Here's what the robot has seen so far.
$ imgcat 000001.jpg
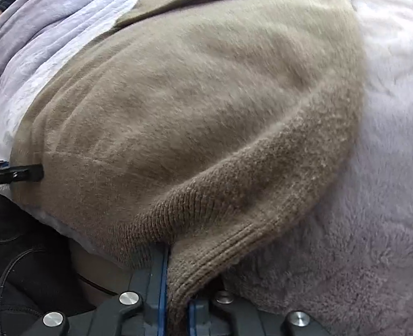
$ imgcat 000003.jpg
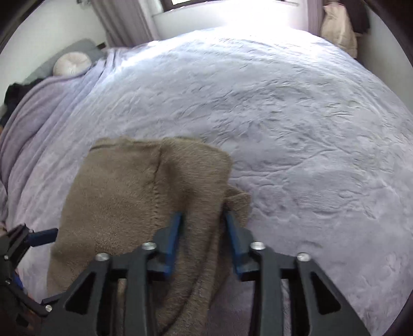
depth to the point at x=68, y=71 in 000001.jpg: 28.8 cm
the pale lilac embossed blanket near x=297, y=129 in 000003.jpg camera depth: 16.8 cm
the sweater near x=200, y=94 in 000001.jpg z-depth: 12.8 cm
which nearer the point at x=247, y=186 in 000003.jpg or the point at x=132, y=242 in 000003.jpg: The point at x=132, y=242 in 000003.jpg
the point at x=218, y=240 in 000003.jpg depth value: 10.5 cm
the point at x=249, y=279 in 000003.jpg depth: 6.3 cm
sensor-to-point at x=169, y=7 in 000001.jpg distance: 32.5 cm
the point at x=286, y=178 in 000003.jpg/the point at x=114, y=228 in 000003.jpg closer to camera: The point at x=114, y=228 in 000003.jpg
